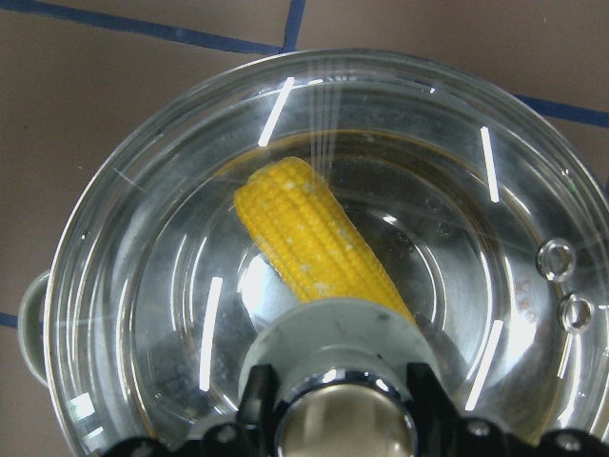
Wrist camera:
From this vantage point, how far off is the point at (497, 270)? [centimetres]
~24.9cm.
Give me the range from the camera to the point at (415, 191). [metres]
~0.253m.
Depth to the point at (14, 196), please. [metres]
~0.328m.
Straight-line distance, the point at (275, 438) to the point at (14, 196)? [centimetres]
~30.2cm.
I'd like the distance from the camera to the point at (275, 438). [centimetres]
~12.6cm.
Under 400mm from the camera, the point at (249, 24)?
Yes.
